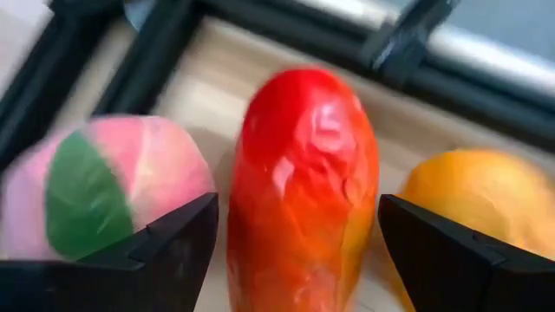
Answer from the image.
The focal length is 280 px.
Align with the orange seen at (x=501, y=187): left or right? Right.
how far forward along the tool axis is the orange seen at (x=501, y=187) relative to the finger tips 0.5 centimeters.
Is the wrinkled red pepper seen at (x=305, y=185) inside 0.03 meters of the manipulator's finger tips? Yes.
